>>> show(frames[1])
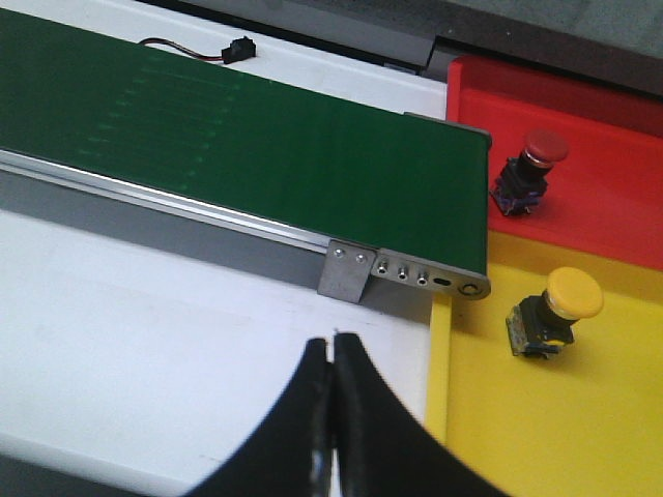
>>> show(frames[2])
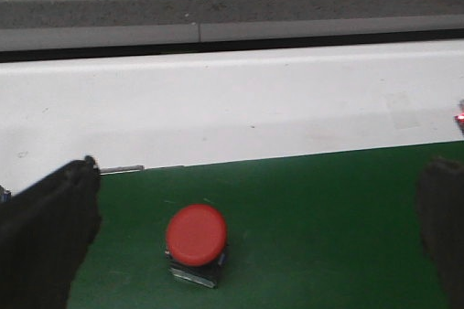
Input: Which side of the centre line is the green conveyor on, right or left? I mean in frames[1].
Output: left
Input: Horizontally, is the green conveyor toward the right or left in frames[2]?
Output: right
